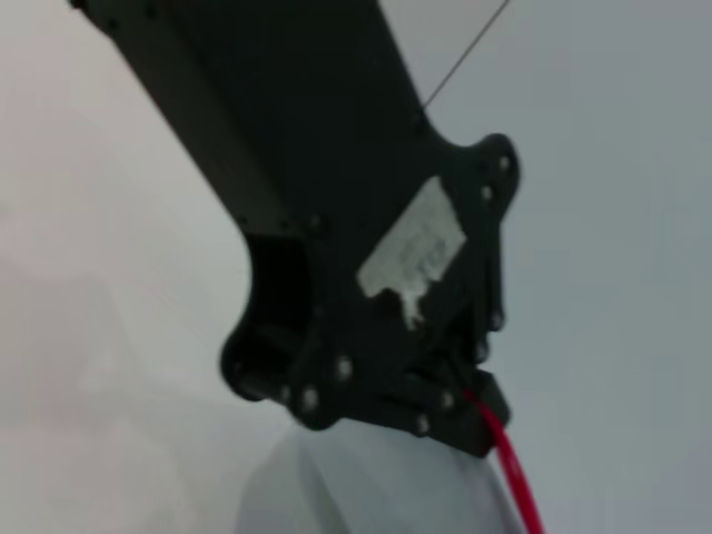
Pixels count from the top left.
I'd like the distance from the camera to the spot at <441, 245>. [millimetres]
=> approximately 176 millimetres
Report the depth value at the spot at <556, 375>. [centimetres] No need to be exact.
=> approximately 41 centimetres
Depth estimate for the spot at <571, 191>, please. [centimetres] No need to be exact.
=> approximately 43 centimetres
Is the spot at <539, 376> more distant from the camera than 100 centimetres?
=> nope
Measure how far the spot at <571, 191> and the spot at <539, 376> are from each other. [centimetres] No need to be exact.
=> approximately 12 centimetres
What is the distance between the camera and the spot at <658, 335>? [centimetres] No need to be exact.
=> approximately 37 centimetres
